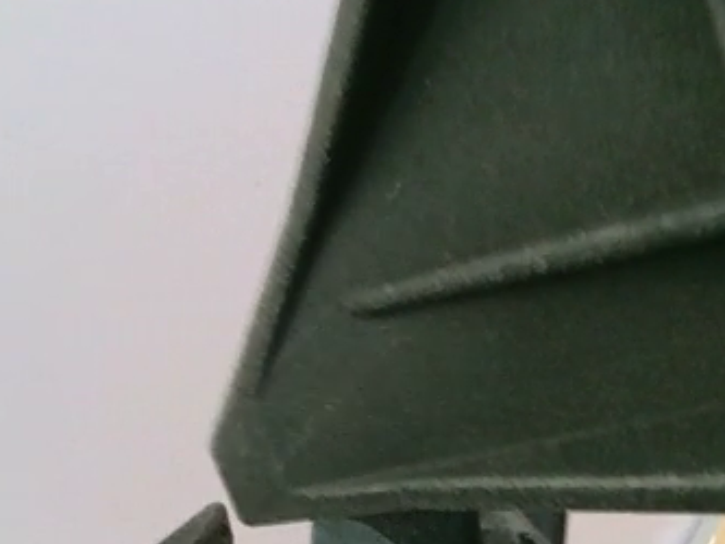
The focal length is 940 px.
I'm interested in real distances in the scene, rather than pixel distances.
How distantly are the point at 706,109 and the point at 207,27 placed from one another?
0.531 m

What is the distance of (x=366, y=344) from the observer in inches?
4.02

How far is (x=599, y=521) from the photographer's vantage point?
0.709 metres

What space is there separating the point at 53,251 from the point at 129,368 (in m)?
0.081

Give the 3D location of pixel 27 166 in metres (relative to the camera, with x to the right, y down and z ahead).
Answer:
(-0.187, -0.058, 0.540)

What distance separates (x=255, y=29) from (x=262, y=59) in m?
0.018

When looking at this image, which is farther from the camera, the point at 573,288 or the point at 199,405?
the point at 199,405

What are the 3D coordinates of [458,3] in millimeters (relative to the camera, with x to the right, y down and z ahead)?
(9, -24, 88)

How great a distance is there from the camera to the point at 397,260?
9.7 centimetres

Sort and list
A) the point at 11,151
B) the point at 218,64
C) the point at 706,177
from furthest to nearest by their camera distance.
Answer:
the point at 218,64 > the point at 11,151 > the point at 706,177

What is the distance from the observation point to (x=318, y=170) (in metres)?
0.097

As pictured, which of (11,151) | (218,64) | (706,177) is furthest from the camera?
(218,64)

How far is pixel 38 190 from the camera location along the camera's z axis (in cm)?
54.3

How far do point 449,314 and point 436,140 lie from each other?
18 mm

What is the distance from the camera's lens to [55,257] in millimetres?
548

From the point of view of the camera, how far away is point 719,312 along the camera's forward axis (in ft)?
0.264

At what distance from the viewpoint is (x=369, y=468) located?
10.5cm

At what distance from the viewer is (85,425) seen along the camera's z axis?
55.8 centimetres

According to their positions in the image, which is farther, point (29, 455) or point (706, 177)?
point (29, 455)

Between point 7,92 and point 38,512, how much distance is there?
240 mm

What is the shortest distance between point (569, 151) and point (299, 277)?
3.4cm

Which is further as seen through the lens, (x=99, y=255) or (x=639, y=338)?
(x=99, y=255)

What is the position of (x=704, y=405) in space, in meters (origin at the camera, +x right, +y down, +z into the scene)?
(0.031, 0.012, 0.083)
